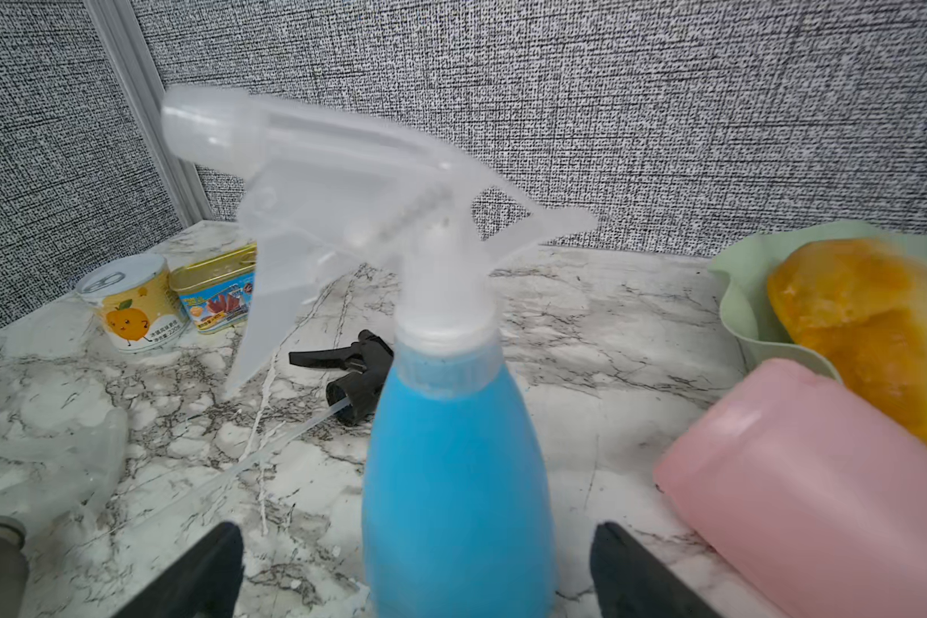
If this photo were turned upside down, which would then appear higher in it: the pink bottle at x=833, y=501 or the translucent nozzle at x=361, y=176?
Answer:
The pink bottle
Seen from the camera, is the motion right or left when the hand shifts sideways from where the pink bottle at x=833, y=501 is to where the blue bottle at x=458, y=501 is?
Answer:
Left
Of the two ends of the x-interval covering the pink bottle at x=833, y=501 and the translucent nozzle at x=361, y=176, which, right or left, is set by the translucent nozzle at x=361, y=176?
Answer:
Left
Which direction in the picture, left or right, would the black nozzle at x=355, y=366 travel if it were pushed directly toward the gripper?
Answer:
Right
